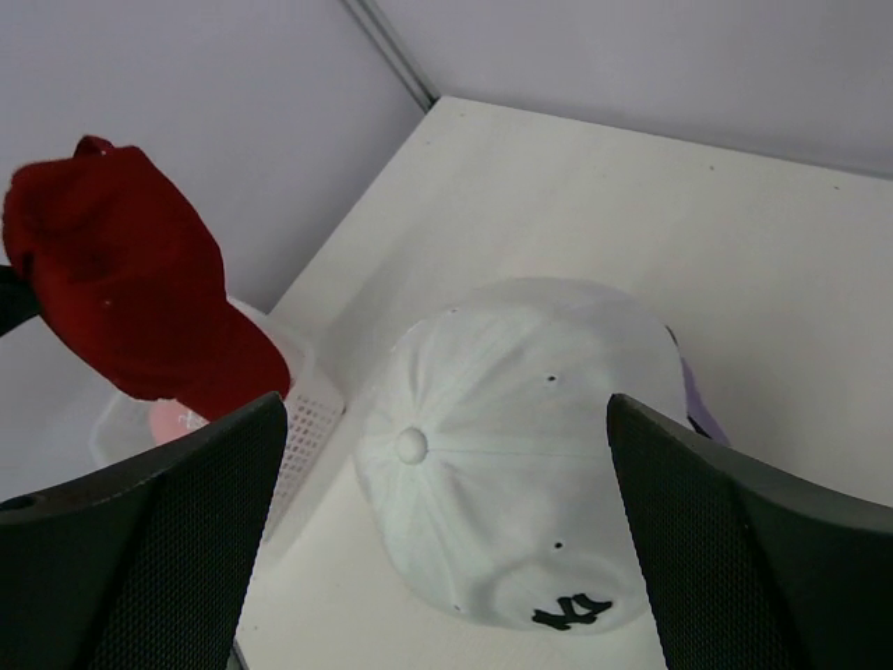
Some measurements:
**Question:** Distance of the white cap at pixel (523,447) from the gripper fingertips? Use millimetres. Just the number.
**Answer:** 96

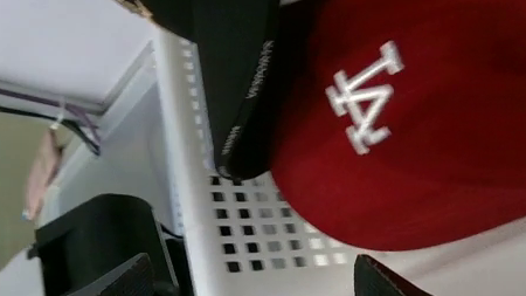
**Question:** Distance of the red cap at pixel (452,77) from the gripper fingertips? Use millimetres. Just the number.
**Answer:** 87

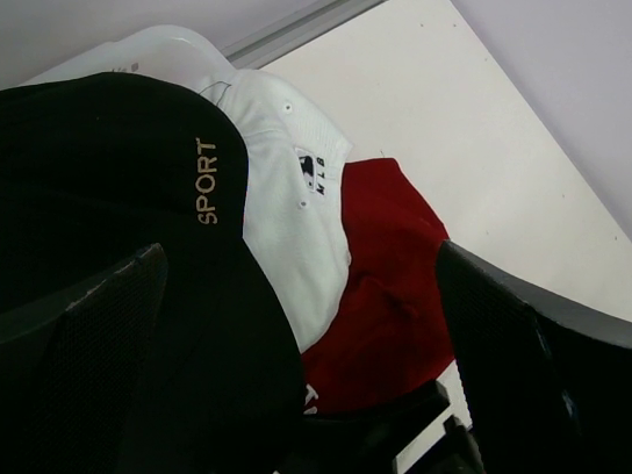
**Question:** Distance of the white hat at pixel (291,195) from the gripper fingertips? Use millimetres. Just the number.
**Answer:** 127

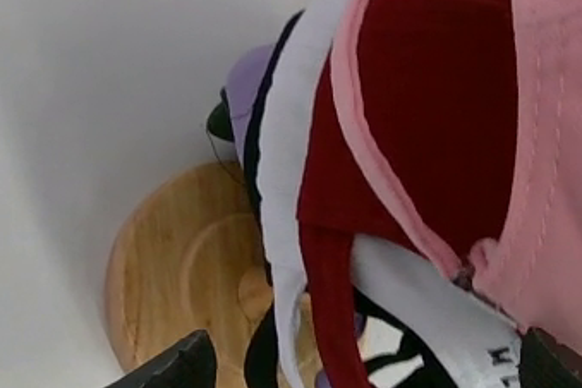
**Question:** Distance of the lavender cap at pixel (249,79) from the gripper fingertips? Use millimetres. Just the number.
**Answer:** 132

